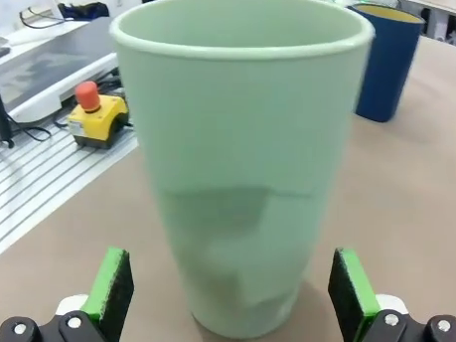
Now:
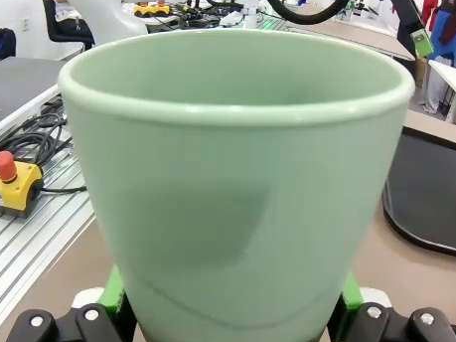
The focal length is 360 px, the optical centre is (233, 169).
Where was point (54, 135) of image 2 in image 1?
hidden
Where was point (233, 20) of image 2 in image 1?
out of view
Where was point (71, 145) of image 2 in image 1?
hidden
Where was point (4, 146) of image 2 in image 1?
hidden
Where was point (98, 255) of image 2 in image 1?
hidden
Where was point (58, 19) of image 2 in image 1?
out of view
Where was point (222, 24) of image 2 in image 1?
out of view
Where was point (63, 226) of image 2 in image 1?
hidden
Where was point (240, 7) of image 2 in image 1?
out of view
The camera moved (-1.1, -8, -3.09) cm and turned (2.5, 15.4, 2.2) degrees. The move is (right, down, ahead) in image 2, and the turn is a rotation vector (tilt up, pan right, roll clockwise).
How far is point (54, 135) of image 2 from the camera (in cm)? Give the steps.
Match in image 1: hidden, so can't triangulate
Estimated depth ≈ 69.4 cm
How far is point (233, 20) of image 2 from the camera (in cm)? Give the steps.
Match in image 1: out of view, so can't triangulate
Estimated depth ≈ 163.2 cm
